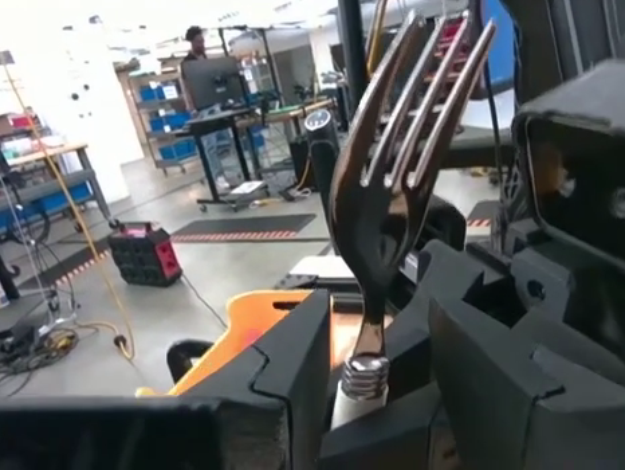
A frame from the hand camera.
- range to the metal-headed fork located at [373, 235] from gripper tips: 20 mm.
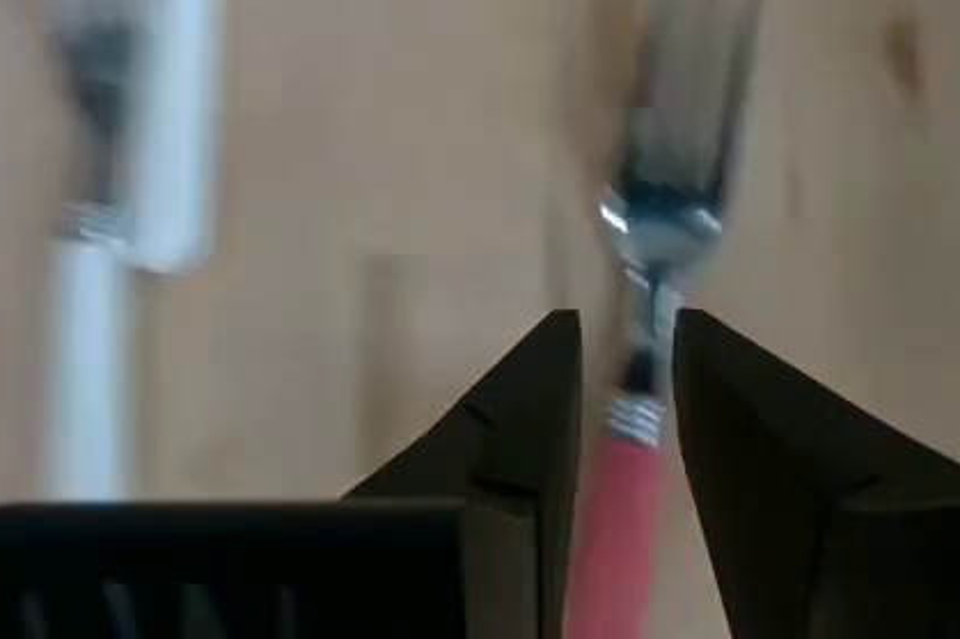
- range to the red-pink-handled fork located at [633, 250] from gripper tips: 59 mm.
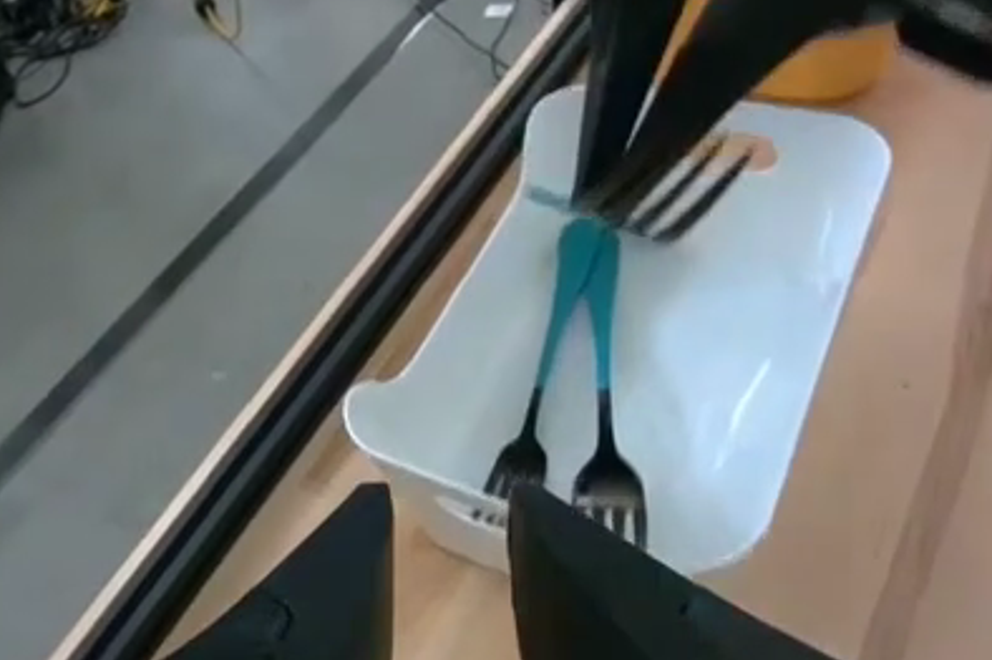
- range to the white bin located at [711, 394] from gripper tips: 258 mm.
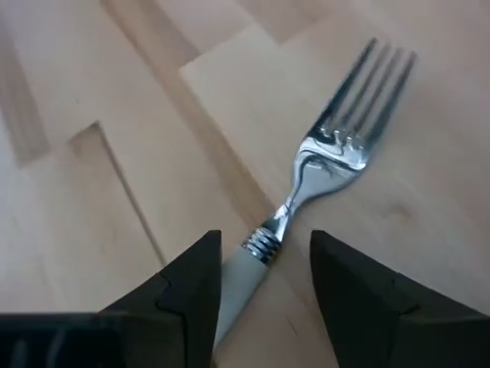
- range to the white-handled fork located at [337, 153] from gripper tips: 39 mm.
